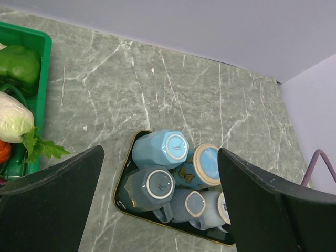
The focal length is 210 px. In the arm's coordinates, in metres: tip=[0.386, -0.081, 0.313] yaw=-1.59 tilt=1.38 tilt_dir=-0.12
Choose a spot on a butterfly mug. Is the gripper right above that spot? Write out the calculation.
Butterfly mug: at (202, 165)
Where the gripper would land: (89, 200)
Offset right in the image ≈ 0.172 m
Offset up in the image ≈ 0.063 m
Image right, in the arm's axes = (cos(yaw), sin(yaw)) = (cos(-1.59), sin(-1.59)) = (-0.019, -1.000)
Image up, in the arm's axes = (-sin(yaw), cos(yaw)) = (1.000, -0.019)
Move = offset right × image right + offset up × image up = 0.172 × (-0.019, -1.000) + 0.063 × (1.000, -0.019) = (0.060, -0.173) m
Goal = tip + move = (0.386, -0.081) + (0.060, -0.173) = (0.446, -0.254) m
Distance to move = √(0.060² + (-0.173)²) = 0.183 m
Lined up (within 0.02 m)? 0.183 ≥ 0.02, so no
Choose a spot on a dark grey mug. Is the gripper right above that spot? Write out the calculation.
Dark grey mug: at (149, 185)
Where the gripper would land: (89, 200)
Offset right in the image ≈ 0.071 m
Offset up in the image ≈ 0.014 m
Image right, in the arm's axes = (cos(yaw), sin(yaw)) = (cos(-1.59), sin(-1.59)) = (-0.019, -1.000)
Image up, in the arm's axes = (-sin(yaw), cos(yaw)) = (1.000, -0.019)
Move = offset right × image right + offset up × image up = 0.071 × (-0.019, -1.000) + 0.014 × (1.000, -0.019) = (0.013, -0.071) m
Goal = tip + move = (0.386, -0.081) + (0.013, -0.071) = (0.399, -0.152) m
Distance to move = √(0.013² + (-0.071)²) = 0.072 m
Lined up (within 0.02 m)? 0.072 ≥ 0.02, so no
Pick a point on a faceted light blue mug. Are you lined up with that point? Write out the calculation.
Faceted light blue mug: at (167, 147)
Where the gripper would land: (89, 200)
Offset right in the image ≈ 0.096 m
Offset up in the image ≈ 0.083 m
Image right, in the arm's axes = (cos(yaw), sin(yaw)) = (cos(-1.59), sin(-1.59)) = (-0.019, -1.000)
Image up, in the arm's axes = (-sin(yaw), cos(yaw)) = (1.000, -0.019)
Move = offset right × image right + offset up × image up = 0.096 × (-0.019, -1.000) + 0.083 × (1.000, -0.019) = (0.081, -0.098) m
Goal = tip + move = (0.386, -0.081) + (0.081, -0.098) = (0.467, -0.179) m
Distance to move = √(0.081² + (-0.098)²) = 0.127 m
Lined up (within 0.02 m)? 0.127 ≥ 0.02, so no
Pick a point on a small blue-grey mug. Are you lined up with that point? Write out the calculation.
Small blue-grey mug: at (189, 205)
Where the gripper would land: (89, 200)
Offset right in the image ≈ 0.160 m
Offset up in the image ≈ -0.006 m
Image right, in the arm's axes = (cos(yaw), sin(yaw)) = (cos(-1.59), sin(-1.59)) = (-0.019, -1.000)
Image up, in the arm's axes = (-sin(yaw), cos(yaw)) = (1.000, -0.019)
Move = offset right × image right + offset up × image up = 0.160 × (-0.019, -1.000) + (-0.006) × (1.000, -0.019) = (-0.009, -0.160) m
Goal = tip + move = (0.386, -0.081) + (-0.009, -0.160) = (0.377, -0.241) m
Distance to move = √((-0.009)² + (-0.160)²) = 0.160 m
Lined up (within 0.02 m)? 0.160 ≥ 0.02, so no
